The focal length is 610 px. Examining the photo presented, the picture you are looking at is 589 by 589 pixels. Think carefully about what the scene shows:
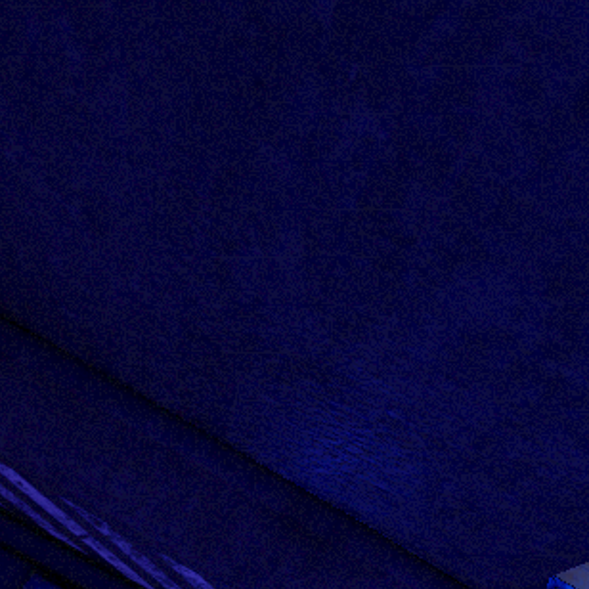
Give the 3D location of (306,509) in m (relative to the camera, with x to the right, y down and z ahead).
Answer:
(0.05, 0.74, 2.07)

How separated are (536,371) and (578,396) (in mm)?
97

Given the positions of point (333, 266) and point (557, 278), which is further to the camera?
point (333, 266)

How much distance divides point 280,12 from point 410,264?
46 centimetres

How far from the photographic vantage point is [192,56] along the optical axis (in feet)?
3.50

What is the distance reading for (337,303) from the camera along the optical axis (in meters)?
1.29

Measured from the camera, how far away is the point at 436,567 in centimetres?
193

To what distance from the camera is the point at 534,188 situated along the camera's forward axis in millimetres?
889

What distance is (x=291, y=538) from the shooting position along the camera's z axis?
2087mm

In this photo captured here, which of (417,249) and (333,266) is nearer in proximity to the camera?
(417,249)

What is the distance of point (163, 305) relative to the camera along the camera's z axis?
162 cm

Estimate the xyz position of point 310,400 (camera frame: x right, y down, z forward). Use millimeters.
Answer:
(52, 282, 1594)

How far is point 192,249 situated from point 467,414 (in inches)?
28.0

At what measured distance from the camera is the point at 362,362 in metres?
1.38

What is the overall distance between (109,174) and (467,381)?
86cm

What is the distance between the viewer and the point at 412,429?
1457mm

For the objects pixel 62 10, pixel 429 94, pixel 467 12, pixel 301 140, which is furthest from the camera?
pixel 62 10

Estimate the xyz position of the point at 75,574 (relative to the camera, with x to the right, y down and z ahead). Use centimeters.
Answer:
(-101, 134, 300)

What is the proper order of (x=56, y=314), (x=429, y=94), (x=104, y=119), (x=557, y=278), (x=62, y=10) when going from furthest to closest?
1. (x=56, y=314)
2. (x=104, y=119)
3. (x=62, y=10)
4. (x=557, y=278)
5. (x=429, y=94)

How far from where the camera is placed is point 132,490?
2221mm

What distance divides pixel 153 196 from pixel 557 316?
0.85m

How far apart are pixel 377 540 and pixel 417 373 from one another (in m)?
0.99

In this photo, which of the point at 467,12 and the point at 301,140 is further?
the point at 301,140
